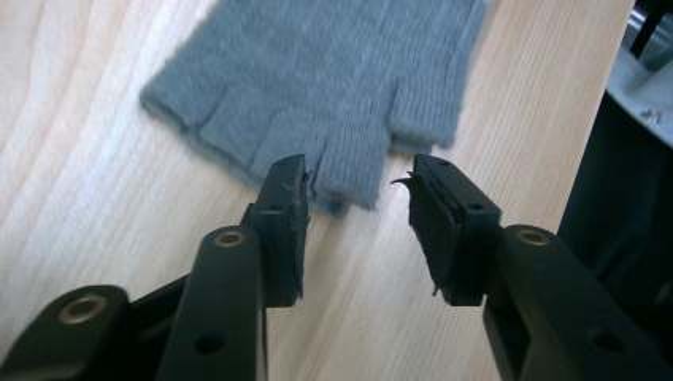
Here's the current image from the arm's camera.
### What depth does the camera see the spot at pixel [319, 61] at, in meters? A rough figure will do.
0.15

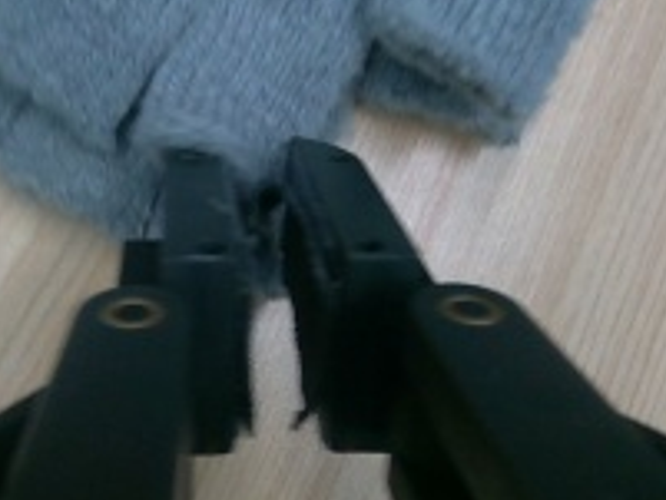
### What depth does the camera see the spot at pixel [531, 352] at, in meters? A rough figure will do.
0.07

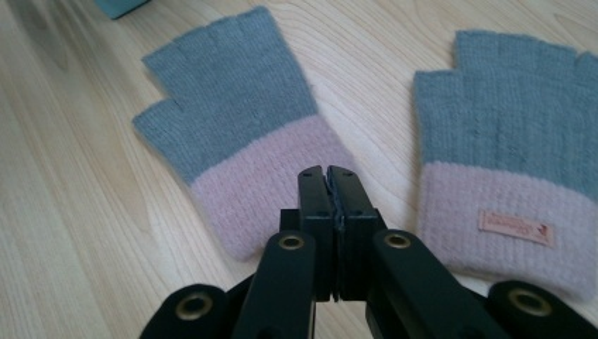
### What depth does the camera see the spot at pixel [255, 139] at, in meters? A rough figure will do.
0.19

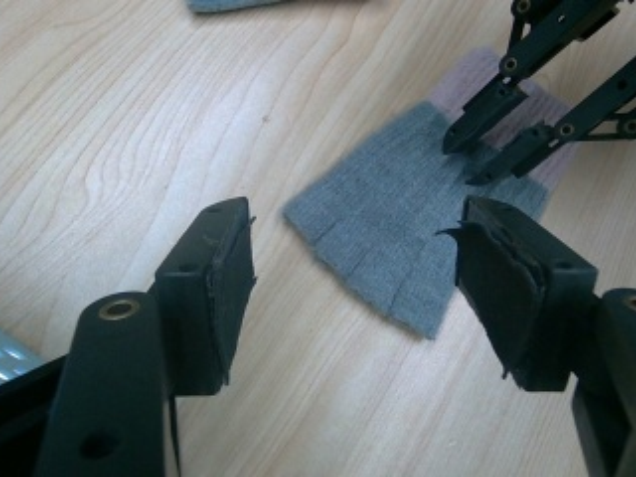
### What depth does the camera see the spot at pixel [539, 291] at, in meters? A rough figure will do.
0.08

